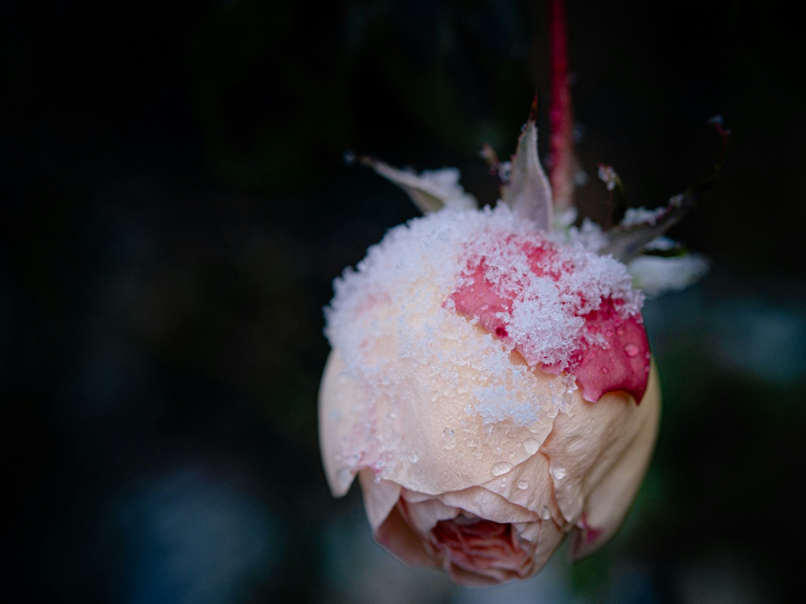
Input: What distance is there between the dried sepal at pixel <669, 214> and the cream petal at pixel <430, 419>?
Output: 0.048 m.
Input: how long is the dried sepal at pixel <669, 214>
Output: 0.027 m.
